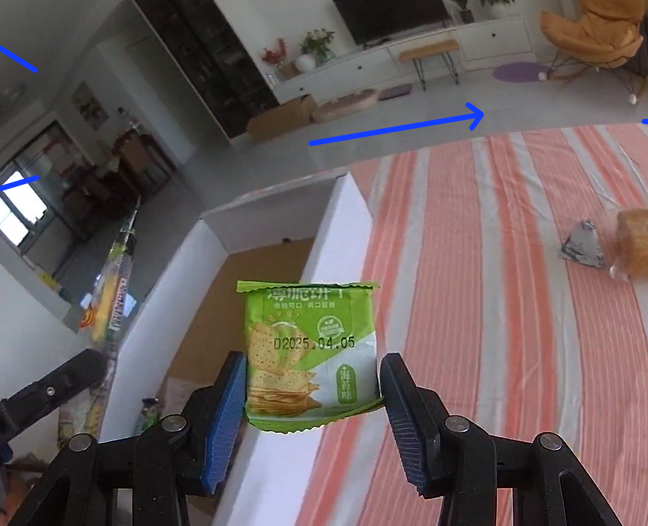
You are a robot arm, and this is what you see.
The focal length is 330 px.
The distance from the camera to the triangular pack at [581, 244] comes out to twelve inches.
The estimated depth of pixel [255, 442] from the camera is nine inches.
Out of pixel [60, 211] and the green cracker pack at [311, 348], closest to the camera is the green cracker pack at [311, 348].
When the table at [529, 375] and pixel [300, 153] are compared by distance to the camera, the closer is the table at [529, 375].
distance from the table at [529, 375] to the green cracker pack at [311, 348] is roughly ten inches
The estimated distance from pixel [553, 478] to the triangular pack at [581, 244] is fourteen inches.
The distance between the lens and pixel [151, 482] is two inches.
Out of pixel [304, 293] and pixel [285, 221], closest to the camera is pixel [304, 293].
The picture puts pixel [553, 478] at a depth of two inches.
